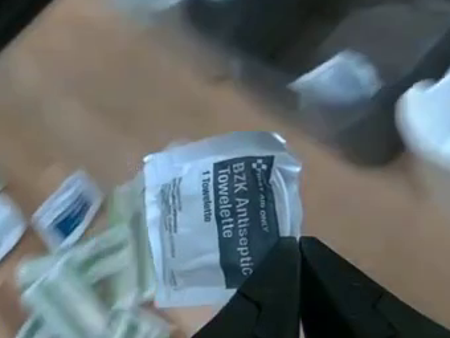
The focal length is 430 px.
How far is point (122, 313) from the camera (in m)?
0.257
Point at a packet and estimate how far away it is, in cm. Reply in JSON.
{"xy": [223, 198], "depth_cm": 12.6}
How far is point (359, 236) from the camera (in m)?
0.238
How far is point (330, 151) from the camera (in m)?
0.266
